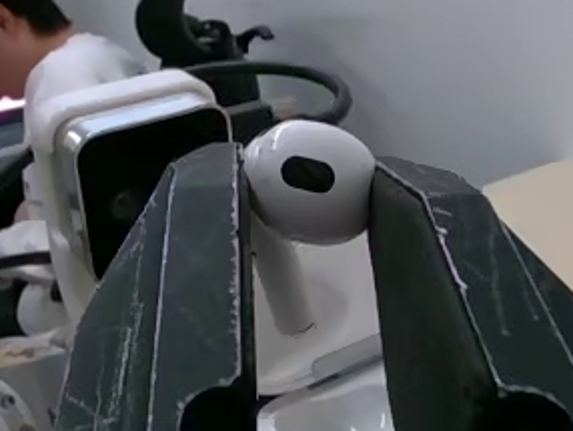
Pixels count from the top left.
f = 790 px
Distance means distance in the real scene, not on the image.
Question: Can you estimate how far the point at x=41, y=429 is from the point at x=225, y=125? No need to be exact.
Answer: Close to 130 mm.

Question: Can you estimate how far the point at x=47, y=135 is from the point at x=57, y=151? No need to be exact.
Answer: Close to 5 mm.

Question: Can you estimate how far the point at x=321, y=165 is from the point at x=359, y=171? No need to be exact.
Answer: Close to 5 mm.

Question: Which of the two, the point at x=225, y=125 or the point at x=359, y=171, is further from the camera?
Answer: The point at x=225, y=125 is deeper.

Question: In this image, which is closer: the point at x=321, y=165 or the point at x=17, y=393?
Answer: The point at x=321, y=165 is in front.

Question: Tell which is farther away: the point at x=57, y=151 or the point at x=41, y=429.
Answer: The farther one is the point at x=41, y=429.

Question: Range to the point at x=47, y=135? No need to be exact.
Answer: The camera is 190 mm from the point at x=47, y=135.

